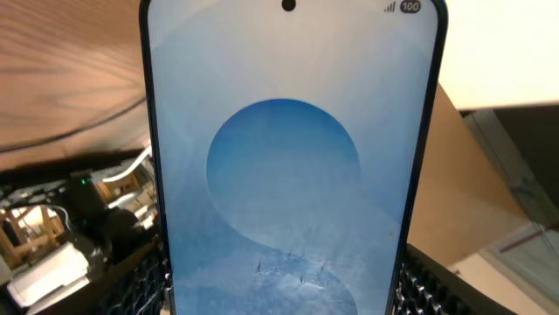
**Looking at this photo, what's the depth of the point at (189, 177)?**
From the viewpoint of this photo, the point at (189, 177) is 8.2 centimetres away.

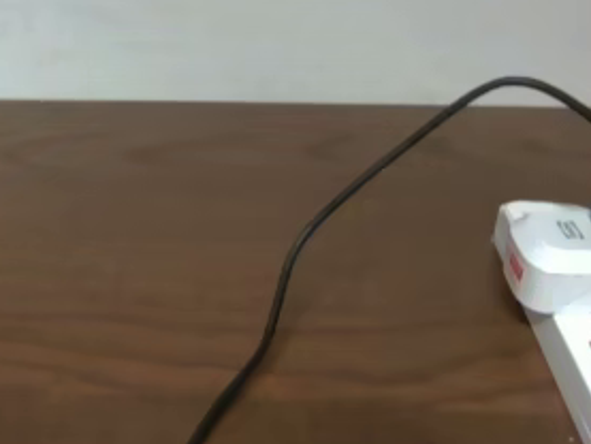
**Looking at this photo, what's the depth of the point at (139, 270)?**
From the viewpoint of this photo, the point at (139, 270) is 40.4 centimetres away.

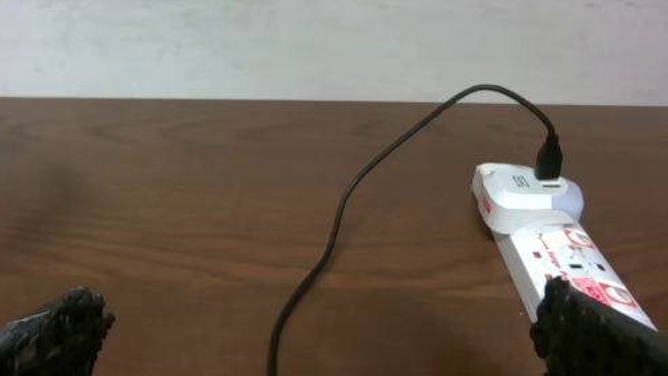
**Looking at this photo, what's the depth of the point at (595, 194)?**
From the viewpoint of this photo, the point at (595, 194) is 42.2 centimetres away.

